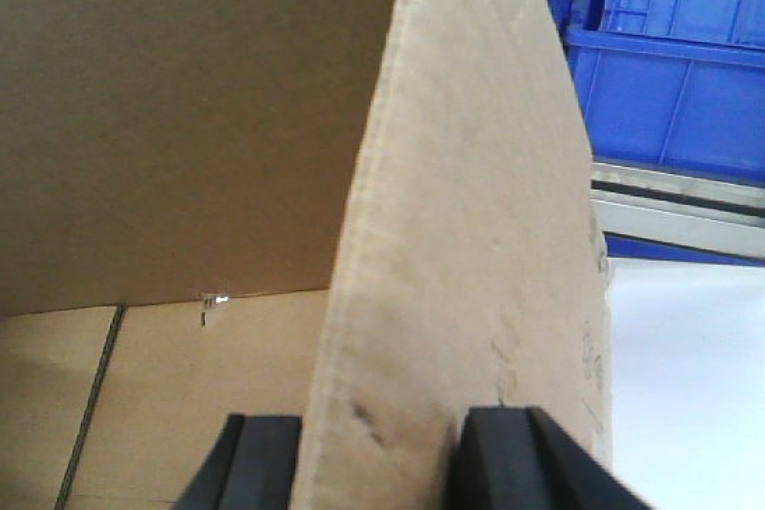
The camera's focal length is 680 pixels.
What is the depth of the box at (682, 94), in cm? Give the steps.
Physical size ≈ 14.6 cm
Edges: (671, 168), (691, 42)
Size in pixels = √((691 − 671)² + (168 − 42)²) = 128 px
Distance from the camera = focal length × physical size ÷ size in pixels = 680 × 14.6 ÷ 128 = 77.6 cm
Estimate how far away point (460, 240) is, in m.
0.110
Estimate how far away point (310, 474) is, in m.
0.077
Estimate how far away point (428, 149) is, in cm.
10.0
